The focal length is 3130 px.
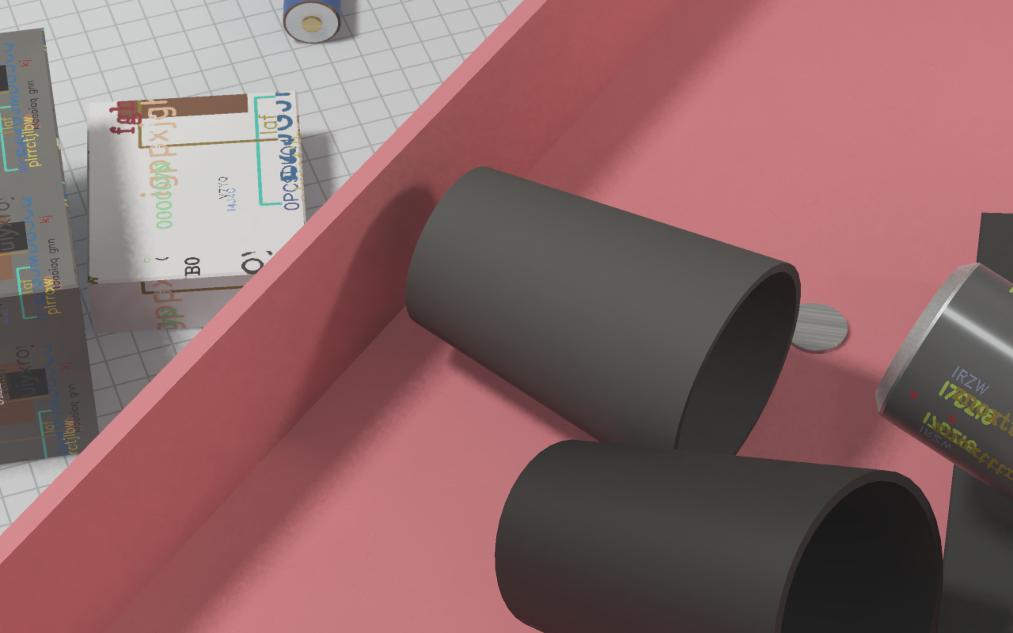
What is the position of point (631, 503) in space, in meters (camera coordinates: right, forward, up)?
(0.036, 0.892, -0.053)

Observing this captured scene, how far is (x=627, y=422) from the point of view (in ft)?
3.125

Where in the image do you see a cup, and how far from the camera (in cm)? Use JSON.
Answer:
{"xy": [605, 312], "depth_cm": 95.1}

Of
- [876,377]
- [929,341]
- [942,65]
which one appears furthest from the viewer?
[942,65]

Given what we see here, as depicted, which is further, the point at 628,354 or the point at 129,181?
the point at 129,181

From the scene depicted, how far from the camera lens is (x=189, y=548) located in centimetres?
97.5

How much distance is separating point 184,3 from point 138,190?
126 mm

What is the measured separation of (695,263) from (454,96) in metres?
0.109

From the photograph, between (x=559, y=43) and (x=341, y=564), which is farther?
(x=559, y=43)

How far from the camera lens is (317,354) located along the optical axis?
100.2cm

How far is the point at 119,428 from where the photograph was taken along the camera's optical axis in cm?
91.3

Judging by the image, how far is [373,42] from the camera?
3.739 feet

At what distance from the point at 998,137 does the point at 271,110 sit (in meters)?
0.256

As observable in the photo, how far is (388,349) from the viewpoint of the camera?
103.2 cm

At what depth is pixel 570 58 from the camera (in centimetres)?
108.0

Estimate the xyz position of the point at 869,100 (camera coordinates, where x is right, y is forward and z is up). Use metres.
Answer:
(0.129, 1.116, 0.077)

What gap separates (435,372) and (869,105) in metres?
0.199

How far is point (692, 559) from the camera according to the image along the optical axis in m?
0.868
